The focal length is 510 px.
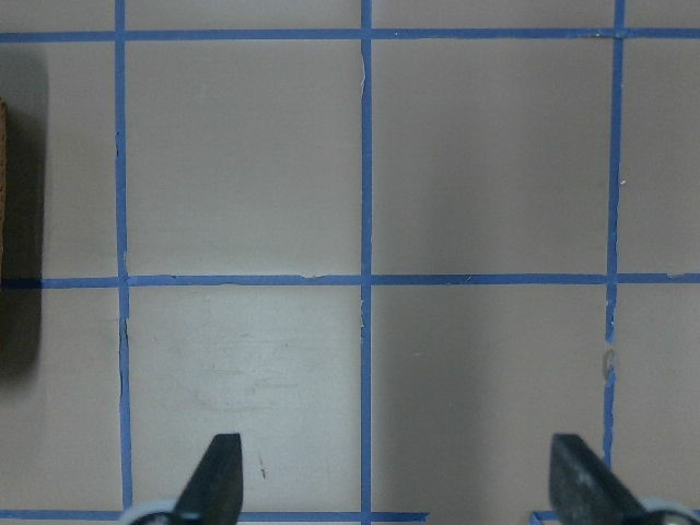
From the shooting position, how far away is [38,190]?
1.623 feet

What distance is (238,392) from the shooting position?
501mm

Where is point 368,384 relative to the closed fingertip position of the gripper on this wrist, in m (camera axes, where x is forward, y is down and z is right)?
(0.340, 0.061, 0.003)

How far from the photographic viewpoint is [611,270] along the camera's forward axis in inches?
19.51

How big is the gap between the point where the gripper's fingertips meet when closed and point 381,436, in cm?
36.1

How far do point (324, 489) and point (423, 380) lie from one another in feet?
0.48

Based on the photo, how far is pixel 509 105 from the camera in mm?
490

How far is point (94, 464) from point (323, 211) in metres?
0.34

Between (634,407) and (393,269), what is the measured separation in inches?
10.85

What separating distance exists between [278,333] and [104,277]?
7.05 inches

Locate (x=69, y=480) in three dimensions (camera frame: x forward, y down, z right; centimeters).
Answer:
(50.5, 21.6, -28.3)

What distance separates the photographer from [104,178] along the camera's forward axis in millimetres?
494

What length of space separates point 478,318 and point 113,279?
0.36 m

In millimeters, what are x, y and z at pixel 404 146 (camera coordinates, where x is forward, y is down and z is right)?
(492, -115, 50)

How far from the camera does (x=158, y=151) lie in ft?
1.62

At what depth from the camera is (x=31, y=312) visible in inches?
19.64

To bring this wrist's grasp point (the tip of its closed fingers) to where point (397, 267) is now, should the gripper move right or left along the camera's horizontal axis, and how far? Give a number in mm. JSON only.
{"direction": "right", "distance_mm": 31}

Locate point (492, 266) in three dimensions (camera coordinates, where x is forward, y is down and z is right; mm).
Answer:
(496, 2, 137)

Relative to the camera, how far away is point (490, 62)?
488 millimetres

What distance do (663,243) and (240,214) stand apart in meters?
0.41

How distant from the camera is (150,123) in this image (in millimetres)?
492

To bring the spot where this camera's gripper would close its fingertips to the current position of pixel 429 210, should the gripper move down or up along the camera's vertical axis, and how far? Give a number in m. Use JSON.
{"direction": "up", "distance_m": 0.110}
